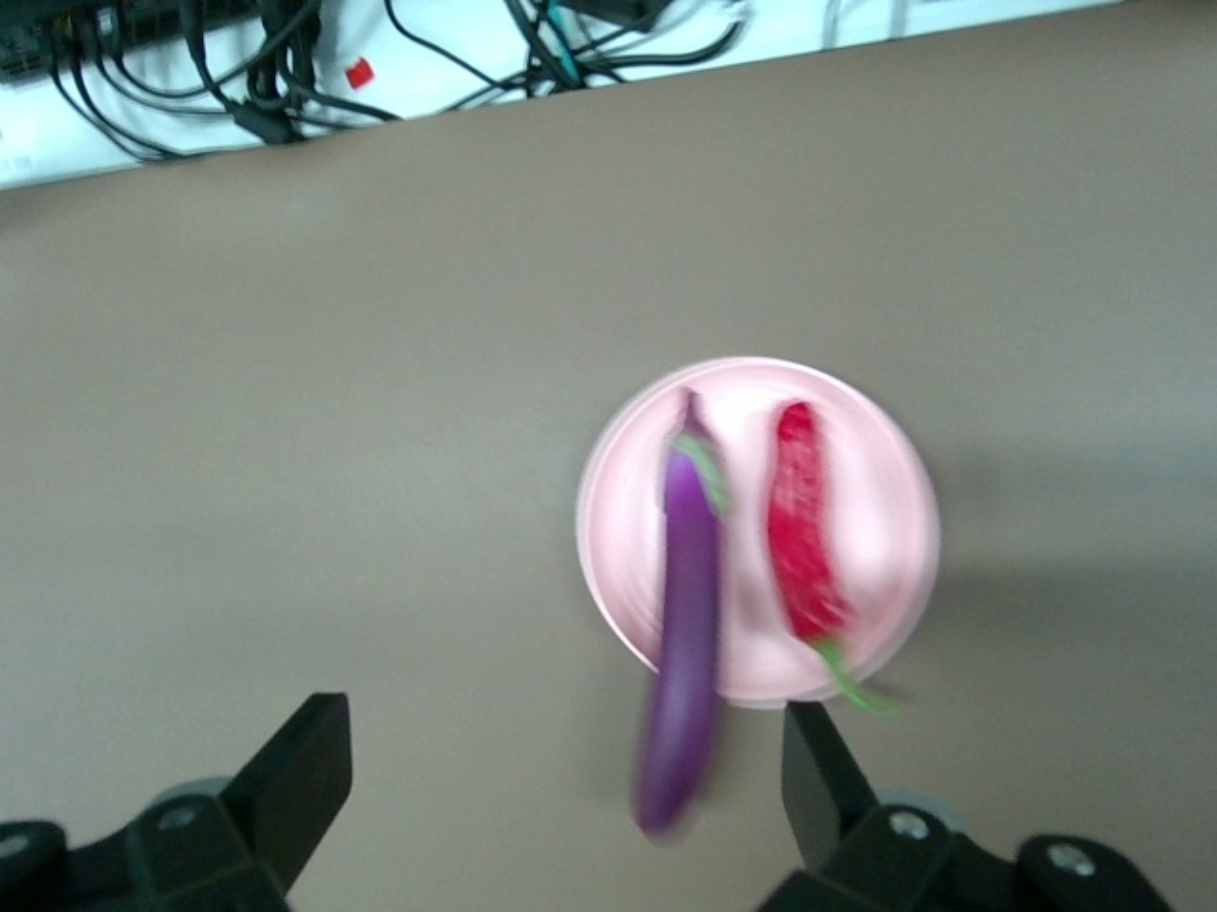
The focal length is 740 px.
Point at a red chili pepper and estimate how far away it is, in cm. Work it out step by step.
Position in the image: (818, 607)
Opposite edges: (777, 416), (842, 691)
Span in pixels = sqrt((842 - 777)^2 + (691 - 416)^2) = 283 px
Physical span ≈ 16.0 cm
Distance from the camera = focal length * physical span / span in pixels = 740 * 16.0 / 283 = 41.8 cm
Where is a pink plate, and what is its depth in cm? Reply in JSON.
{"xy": [881, 494], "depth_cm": 41.8}
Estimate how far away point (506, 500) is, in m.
0.478
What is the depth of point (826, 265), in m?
0.440
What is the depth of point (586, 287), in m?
0.469
